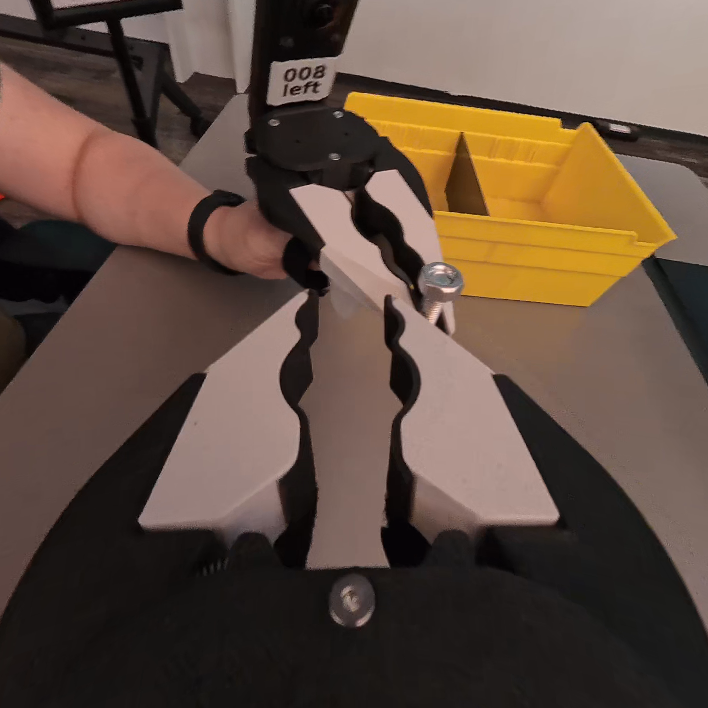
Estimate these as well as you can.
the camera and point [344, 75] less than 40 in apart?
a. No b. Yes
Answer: a.
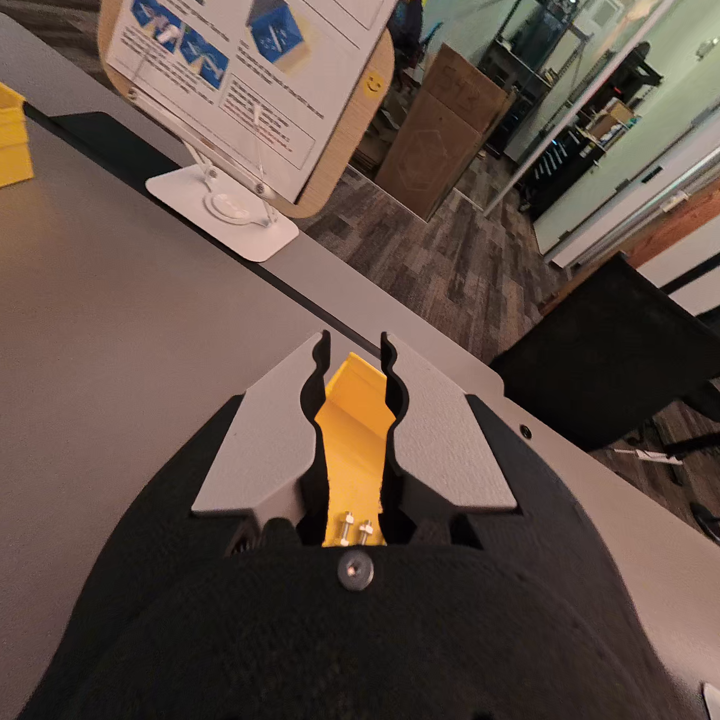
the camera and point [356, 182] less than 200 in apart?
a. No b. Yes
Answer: b.
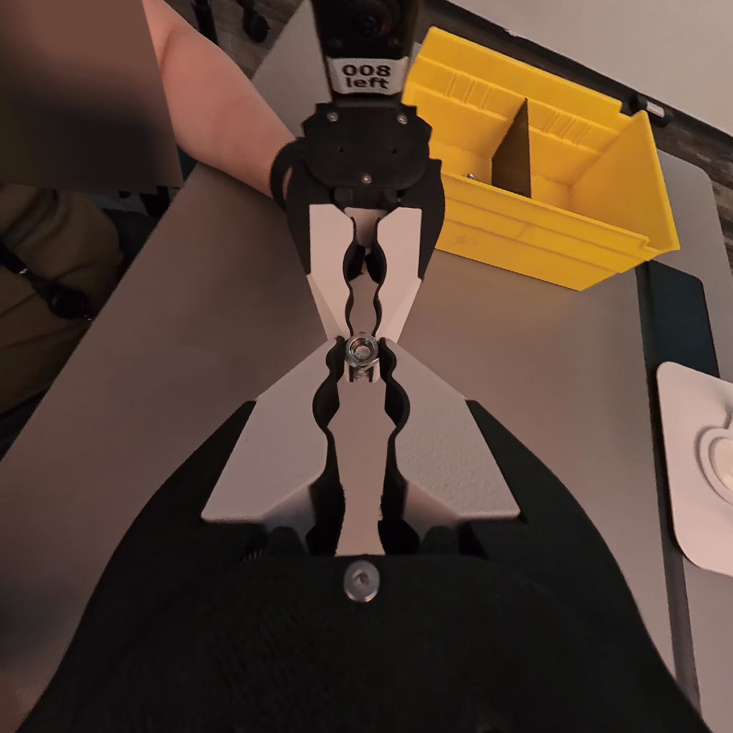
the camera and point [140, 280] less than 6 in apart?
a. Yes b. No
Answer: b.
